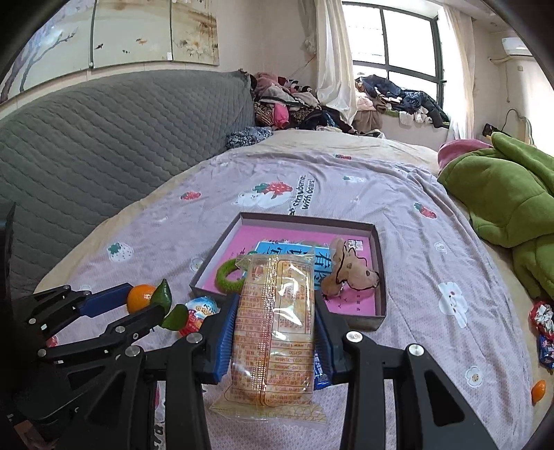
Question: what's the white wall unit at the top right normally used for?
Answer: cooling the room

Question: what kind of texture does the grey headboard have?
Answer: It has a quilted texture with stitched lines.

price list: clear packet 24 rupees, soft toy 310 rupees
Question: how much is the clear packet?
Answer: 24 rupees

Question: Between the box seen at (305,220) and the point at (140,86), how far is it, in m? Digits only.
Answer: 0.933

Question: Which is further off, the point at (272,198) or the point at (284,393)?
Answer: point at (272,198)

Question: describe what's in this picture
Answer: A black gripper with blue pads is at a clear packet of brown pieces over a bed, with a pink-lined tray holding a soft toy behind it and piles of clothes near the window.

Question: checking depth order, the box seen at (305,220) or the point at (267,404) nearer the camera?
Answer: point at (267,404)

